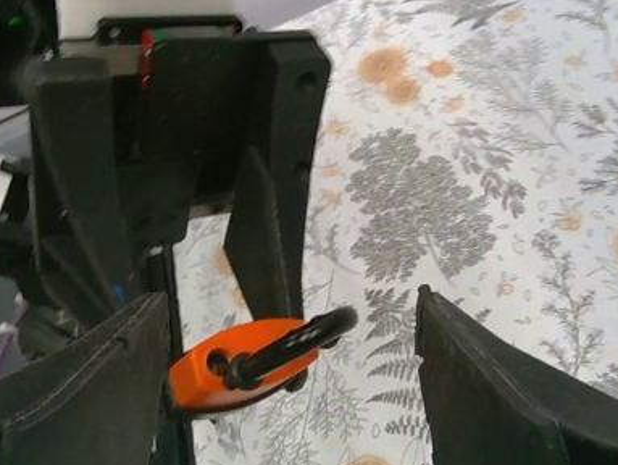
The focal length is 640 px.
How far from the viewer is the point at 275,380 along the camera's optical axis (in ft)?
0.642

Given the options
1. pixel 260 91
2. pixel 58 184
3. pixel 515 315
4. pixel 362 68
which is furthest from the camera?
pixel 362 68

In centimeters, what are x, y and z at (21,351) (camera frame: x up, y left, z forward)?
(-10.4, 25.1, 55.0)

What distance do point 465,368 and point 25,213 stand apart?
382 millimetres

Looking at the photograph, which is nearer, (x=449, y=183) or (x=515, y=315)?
(x=515, y=315)

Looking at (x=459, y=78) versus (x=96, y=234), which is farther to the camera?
(x=459, y=78)

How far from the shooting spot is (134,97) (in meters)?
0.210

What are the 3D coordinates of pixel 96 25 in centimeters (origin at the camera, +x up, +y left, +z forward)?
(6.4, 6.6, 19.4)

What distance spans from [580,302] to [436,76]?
0.238 meters

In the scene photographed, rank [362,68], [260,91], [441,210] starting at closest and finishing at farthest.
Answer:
[260,91]
[441,210]
[362,68]

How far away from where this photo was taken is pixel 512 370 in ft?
0.316

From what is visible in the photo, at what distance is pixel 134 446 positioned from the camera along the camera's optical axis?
11.6 centimetres

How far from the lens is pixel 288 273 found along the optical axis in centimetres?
22.8

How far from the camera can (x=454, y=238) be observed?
0.465m

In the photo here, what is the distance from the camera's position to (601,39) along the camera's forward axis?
0.514 metres

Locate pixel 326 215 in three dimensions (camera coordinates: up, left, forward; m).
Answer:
(0.014, -0.014, 0.514)

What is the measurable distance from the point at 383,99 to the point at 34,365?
1.620ft

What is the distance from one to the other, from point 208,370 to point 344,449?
0.252 metres

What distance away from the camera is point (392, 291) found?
459mm

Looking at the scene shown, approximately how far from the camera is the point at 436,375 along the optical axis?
0.126 metres

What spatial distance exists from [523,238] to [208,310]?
0.800 feet

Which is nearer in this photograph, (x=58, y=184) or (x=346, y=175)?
(x=58, y=184)

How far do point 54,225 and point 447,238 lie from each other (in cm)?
31.1
